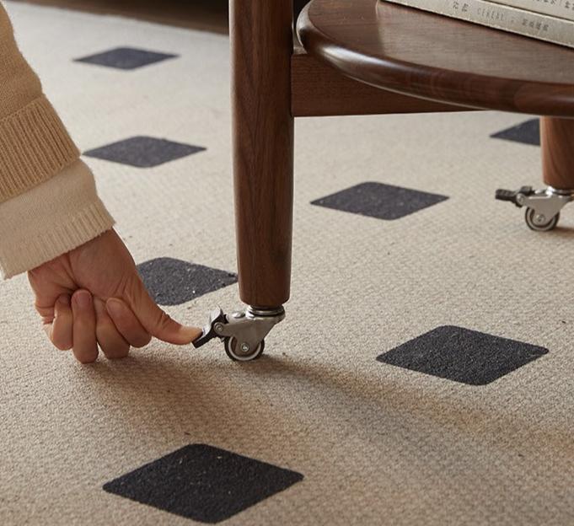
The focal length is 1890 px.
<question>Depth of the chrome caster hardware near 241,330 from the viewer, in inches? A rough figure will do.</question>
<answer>About 51 in.</answer>
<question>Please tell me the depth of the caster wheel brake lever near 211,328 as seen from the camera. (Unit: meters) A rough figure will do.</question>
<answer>About 1.28 m.</answer>
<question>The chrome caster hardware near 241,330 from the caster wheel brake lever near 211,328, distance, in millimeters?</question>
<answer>About 21 mm.</answer>
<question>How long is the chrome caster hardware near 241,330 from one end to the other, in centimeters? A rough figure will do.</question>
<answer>About 6 cm.</answer>
